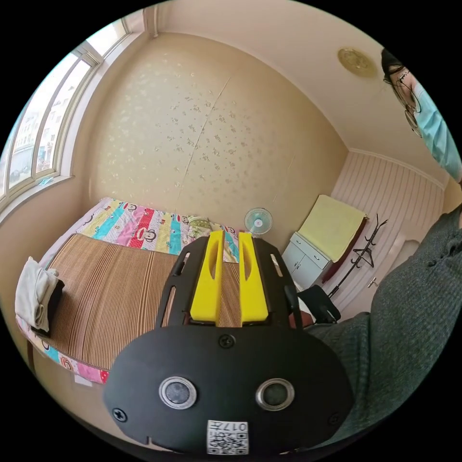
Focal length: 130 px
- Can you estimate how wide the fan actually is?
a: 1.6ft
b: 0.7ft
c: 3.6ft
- a
